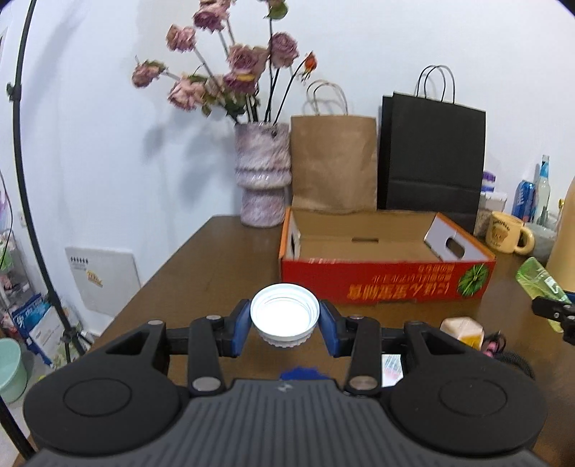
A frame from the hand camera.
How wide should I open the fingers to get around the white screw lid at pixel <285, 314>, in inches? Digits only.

1.4

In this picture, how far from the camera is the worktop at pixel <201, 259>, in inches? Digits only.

18.8

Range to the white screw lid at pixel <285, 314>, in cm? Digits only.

14.1

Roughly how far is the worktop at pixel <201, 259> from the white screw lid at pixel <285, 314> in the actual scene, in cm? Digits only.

37.1

